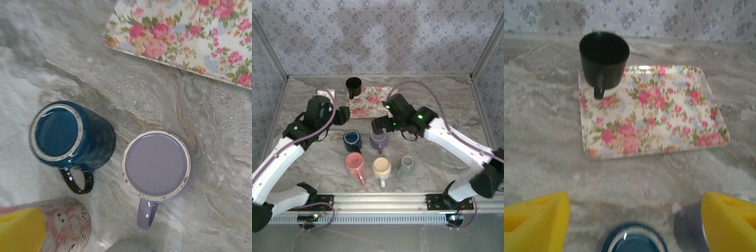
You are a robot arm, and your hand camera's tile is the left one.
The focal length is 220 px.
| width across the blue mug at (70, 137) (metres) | 0.110 |
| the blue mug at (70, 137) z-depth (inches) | 10.0 |
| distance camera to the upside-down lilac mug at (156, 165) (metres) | 0.228 |
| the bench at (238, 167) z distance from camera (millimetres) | 290 |
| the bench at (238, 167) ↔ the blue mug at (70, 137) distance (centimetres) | 21.7 |
